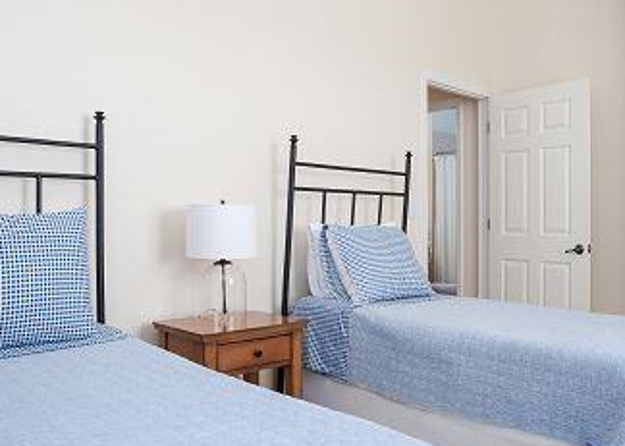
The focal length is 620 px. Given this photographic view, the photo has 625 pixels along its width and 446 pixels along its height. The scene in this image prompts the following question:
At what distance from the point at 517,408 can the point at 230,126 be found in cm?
176

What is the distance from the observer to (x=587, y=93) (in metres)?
3.84

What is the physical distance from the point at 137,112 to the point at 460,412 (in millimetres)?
1743

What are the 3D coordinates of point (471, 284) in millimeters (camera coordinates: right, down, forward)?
(1232, 470, 4707)

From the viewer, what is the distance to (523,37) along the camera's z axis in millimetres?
4357

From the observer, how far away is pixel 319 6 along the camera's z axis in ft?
10.9

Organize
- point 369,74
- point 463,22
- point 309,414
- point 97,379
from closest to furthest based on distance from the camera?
point 309,414 < point 97,379 < point 369,74 < point 463,22

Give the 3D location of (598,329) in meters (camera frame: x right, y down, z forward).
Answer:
(1.07, 0.39, 2.25)

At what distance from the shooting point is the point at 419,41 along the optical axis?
3.95m

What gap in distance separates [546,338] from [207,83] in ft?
5.95

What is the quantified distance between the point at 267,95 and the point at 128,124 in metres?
0.77

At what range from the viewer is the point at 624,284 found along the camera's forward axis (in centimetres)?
386

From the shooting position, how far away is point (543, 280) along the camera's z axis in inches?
161

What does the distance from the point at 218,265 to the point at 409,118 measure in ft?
5.56

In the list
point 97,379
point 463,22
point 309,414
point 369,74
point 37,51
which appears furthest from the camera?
point 463,22

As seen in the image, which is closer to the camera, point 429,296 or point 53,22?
point 53,22

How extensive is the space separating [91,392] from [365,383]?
1404mm

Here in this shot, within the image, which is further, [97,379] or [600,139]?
[600,139]

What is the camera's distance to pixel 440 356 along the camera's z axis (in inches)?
91.2

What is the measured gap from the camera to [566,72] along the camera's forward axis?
411 centimetres

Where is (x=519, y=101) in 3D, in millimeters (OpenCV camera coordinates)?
(1468, -861, 4234)

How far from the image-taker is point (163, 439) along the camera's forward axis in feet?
3.86
